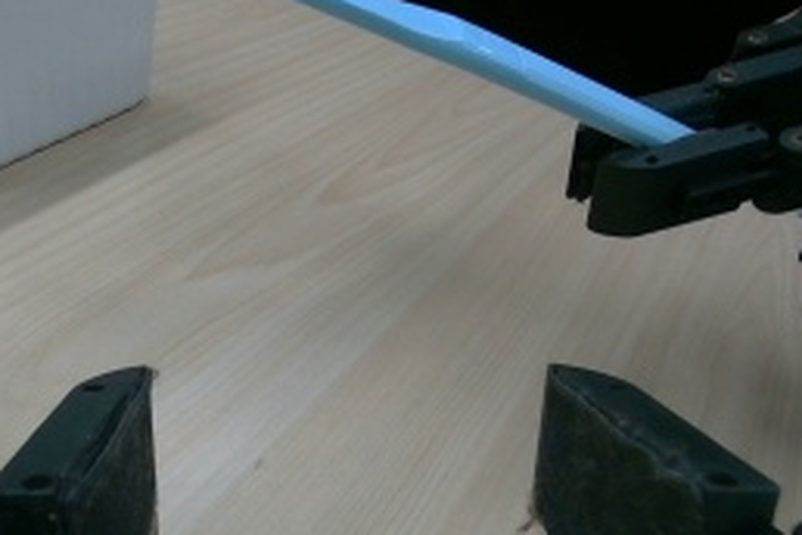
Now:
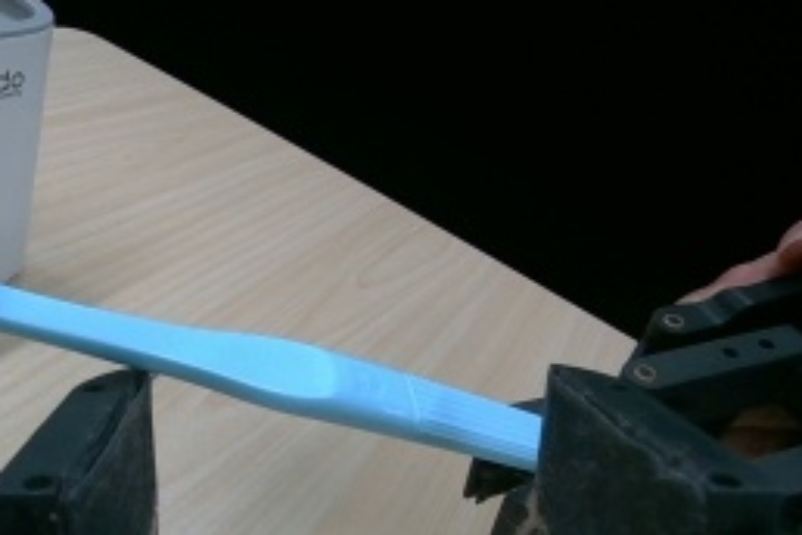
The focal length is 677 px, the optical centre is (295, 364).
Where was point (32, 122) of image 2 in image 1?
out of view
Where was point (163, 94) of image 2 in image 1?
out of view
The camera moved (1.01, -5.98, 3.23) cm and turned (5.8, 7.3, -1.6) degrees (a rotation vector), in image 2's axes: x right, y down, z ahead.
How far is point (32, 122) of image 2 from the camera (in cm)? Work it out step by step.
Match in image 1: out of view, so can't triangulate
Depth by eye ~ 25.0 cm
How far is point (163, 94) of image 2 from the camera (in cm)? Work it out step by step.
Match in image 1: out of view, so can't triangulate
Depth by eye ~ 50.2 cm
